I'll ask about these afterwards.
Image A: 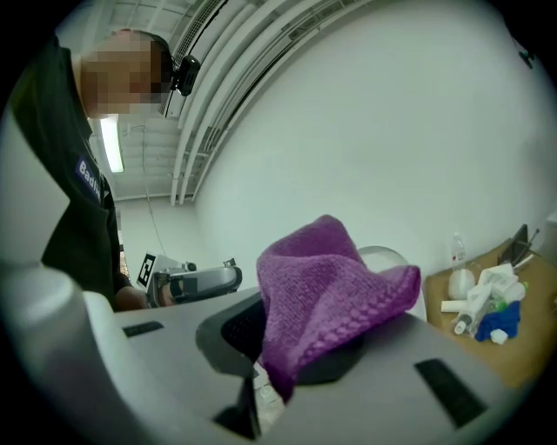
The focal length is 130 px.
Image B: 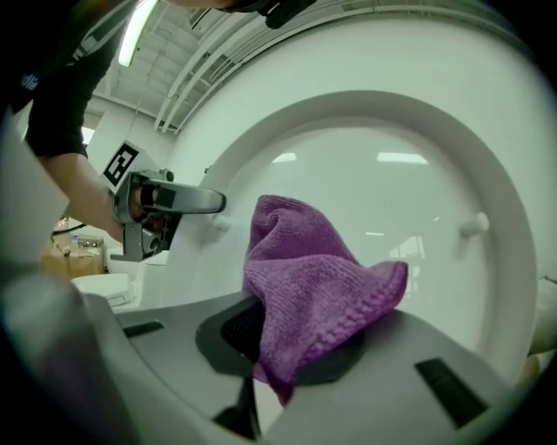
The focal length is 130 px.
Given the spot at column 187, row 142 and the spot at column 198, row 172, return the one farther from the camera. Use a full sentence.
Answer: Between the spot at column 187, row 142 and the spot at column 198, row 172, the greater distance from the camera belongs to the spot at column 187, row 142.
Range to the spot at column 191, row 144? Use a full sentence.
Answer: From where the picture was taken, the spot at column 191, row 144 is about 3.5 ft away.
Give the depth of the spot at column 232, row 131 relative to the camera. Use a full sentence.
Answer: By my estimate, the spot at column 232, row 131 is 2.2 ft from the camera.
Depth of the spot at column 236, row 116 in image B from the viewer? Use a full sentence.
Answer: In camera coordinates, the spot at column 236, row 116 in image B has a depth of 2.2 ft.
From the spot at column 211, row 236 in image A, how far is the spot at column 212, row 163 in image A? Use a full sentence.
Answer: The vector from the spot at column 211, row 236 in image A to the spot at column 212, row 163 in image A has a length of 3.8 ft.
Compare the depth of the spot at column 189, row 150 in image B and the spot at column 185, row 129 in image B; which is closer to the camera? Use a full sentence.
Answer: The nearer to the camera, of the spot at column 189, row 150 in image B and the spot at column 185, row 129 in image B, is the spot at column 189, row 150 in image B.
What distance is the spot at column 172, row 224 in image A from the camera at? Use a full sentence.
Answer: The spot at column 172, row 224 in image A sits 6.7 ft from the camera.
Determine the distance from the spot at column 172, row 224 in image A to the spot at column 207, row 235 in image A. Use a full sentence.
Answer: The distance separating the spot at column 172, row 224 in image A and the spot at column 207, row 235 in image A is roughly 2.5 ft.
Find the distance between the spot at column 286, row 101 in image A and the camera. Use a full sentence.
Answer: The spot at column 286, row 101 in image A lies at roughly 2.6 ft from the camera.
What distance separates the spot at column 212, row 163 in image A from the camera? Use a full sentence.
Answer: The spot at column 212, row 163 in image A sits 5.4 ft from the camera.
